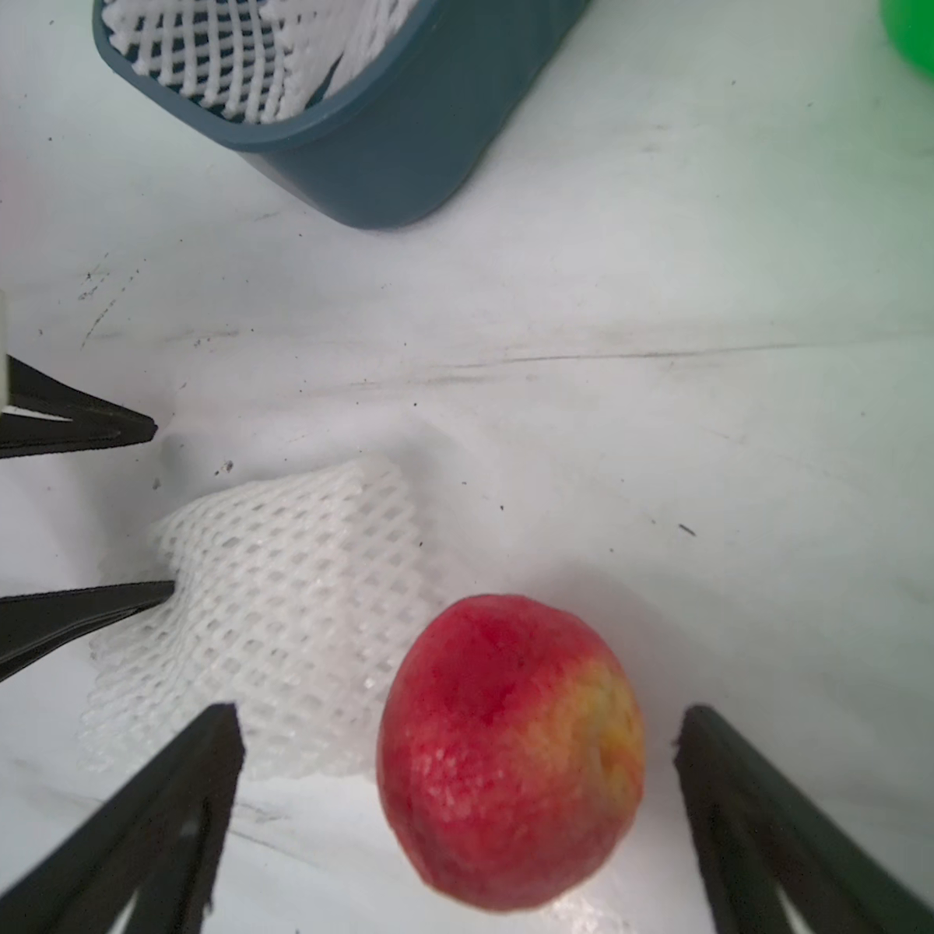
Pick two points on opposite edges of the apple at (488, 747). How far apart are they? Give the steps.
True size ~ 5.4 cm
Endpoints: (383, 709), (640, 803)
Size in pixels = sqrt((640 - 383)**2 + (803 - 709)**2) = 274 px
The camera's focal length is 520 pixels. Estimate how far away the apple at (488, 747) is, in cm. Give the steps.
Distance from the camera = focal length * true size / size in pixels = 520 * 5.4 / 274 = 10.2 cm
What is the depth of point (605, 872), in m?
0.137
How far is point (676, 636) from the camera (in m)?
0.140
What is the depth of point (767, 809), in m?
0.071
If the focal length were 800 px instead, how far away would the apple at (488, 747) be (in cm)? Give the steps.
Distance from the camera = focal length * true size / size in pixels = 800 * 5.4 / 274 = 15.8 cm
